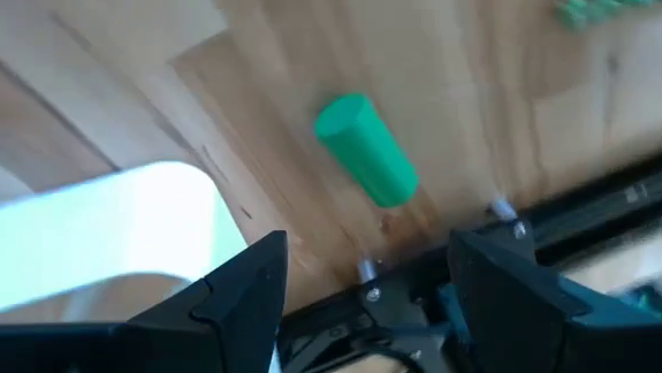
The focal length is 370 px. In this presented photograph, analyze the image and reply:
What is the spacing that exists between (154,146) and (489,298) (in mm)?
173

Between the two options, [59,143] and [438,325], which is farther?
[438,325]

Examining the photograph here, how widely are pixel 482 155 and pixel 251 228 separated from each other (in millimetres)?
155

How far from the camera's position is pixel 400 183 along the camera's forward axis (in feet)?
0.667

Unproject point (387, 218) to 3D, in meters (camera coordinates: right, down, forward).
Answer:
(0.039, 0.022, 0.256)

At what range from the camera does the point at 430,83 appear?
0.198 metres

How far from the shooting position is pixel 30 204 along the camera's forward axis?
19.4cm

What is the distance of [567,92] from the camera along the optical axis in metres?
0.217

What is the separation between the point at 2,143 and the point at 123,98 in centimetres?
6.2

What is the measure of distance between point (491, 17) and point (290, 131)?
11.6 centimetres

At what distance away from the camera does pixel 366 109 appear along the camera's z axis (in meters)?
0.179

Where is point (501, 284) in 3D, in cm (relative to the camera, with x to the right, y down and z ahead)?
(3.6, 2.1, 7.7)

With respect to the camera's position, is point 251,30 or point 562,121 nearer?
point 251,30

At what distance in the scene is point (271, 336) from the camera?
0.293ft

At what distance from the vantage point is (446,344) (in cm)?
23.8

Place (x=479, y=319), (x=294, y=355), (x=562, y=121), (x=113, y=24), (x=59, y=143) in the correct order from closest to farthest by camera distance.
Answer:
(x=479, y=319) < (x=113, y=24) < (x=59, y=143) < (x=562, y=121) < (x=294, y=355)

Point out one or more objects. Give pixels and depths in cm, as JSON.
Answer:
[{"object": "green cylinder", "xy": [365, 152], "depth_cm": 18.7}]

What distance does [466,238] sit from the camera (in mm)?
97
